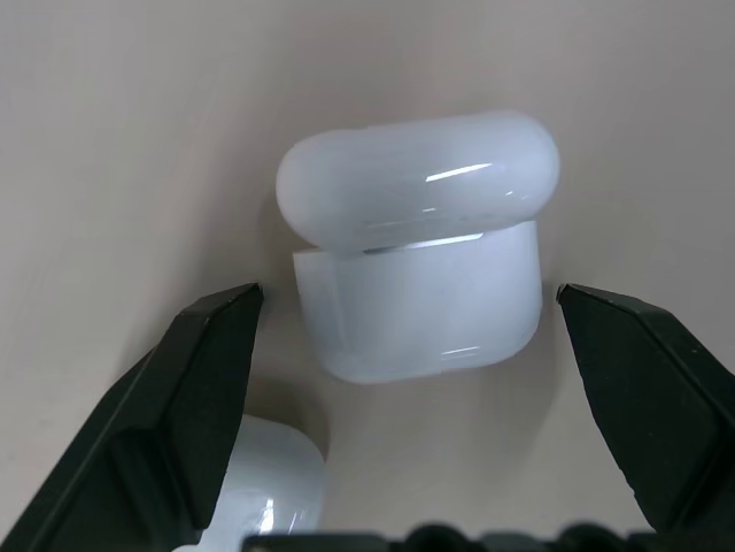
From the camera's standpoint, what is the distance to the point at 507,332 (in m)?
0.09

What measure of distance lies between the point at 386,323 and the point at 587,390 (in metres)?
0.04

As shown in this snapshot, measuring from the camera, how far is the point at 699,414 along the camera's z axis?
0.06 meters

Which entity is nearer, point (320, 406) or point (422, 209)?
point (422, 209)

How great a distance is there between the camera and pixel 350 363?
0.283 feet

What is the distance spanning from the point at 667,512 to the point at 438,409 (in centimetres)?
4.4

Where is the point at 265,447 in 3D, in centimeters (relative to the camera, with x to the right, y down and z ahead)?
(-2.0, 3.4, 8.9)

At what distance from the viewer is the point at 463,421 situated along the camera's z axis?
0.10 metres

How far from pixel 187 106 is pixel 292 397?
6.5cm

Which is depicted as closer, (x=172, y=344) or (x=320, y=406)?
(x=172, y=344)

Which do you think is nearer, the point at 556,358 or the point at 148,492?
the point at 148,492

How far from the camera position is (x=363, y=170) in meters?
0.07

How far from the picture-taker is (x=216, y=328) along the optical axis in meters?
0.07

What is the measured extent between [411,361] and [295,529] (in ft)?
0.13

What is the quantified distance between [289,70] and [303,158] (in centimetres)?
3.0

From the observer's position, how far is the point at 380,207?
7.2 centimetres

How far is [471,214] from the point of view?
0.247ft

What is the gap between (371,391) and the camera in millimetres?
100

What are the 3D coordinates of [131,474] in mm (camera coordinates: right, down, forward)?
(-31, 26, 59)

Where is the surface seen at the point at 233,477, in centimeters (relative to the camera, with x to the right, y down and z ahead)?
(-2.5, 3.8, 8.4)

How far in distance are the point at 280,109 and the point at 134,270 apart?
0.149 feet
